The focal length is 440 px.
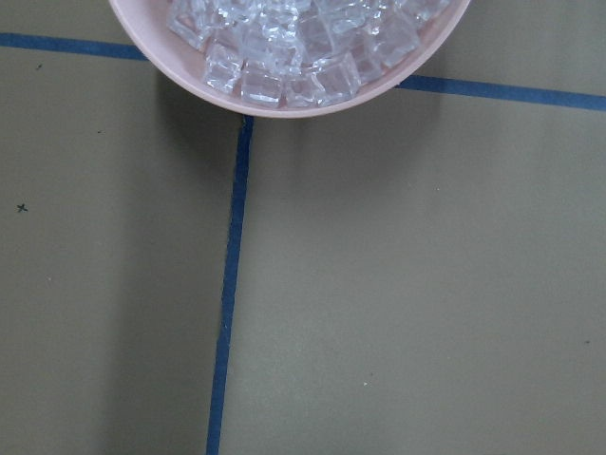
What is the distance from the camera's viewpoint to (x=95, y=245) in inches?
13.41

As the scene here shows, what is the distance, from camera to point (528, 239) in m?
0.325

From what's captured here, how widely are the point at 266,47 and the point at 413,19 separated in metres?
0.089

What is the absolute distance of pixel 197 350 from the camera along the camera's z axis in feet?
1.130

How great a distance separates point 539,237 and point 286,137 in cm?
20.1

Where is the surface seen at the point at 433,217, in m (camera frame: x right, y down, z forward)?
(0.097, -0.008, 0.326)

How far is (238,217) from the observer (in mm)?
333

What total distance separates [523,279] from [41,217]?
1.217ft

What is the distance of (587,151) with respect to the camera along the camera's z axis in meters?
0.316

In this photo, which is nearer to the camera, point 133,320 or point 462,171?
point 462,171

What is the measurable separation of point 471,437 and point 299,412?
0.135 m

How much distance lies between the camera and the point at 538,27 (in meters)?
0.310

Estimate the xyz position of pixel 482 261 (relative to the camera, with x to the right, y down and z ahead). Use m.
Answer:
(0.134, 0.026, 0.328)

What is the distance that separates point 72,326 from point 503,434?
1.140 ft

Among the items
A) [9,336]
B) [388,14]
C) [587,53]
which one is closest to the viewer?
[388,14]

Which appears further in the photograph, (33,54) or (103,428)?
(103,428)

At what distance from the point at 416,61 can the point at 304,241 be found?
0.156 m

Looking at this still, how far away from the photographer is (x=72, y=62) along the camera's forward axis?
0.328 metres

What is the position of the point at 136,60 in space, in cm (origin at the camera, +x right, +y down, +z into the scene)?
(-12.4, -12.4, 32.6)

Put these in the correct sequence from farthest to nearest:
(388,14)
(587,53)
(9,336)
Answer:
(9,336)
(587,53)
(388,14)

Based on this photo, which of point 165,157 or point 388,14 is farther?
point 165,157

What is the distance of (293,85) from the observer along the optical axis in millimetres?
269

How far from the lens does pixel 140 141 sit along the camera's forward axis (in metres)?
0.331
